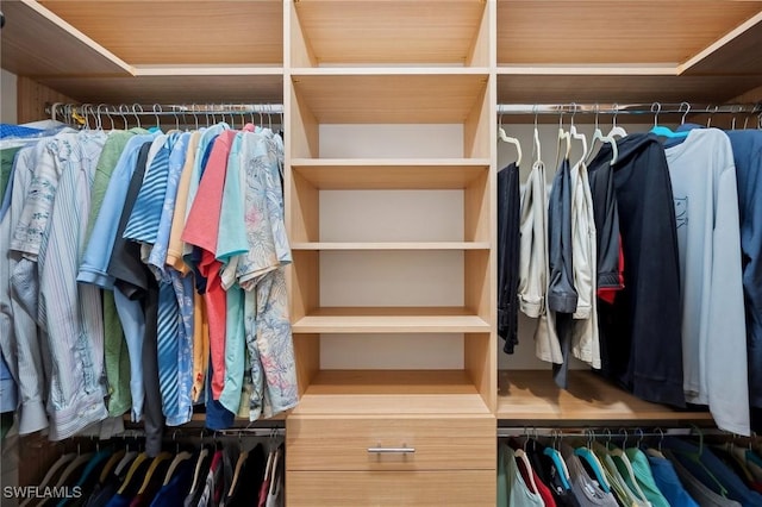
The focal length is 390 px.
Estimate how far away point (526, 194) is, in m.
1.069
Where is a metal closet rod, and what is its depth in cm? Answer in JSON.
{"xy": [607, 432], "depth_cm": 124.3}
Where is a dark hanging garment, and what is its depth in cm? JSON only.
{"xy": [643, 276], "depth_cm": 94.4}
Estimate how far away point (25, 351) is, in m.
0.825
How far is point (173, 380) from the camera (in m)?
0.907
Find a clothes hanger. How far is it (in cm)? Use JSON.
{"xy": [626, 468], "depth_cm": 110.8}
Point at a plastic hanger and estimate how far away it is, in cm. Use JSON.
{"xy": [593, 464], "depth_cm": 110.1}
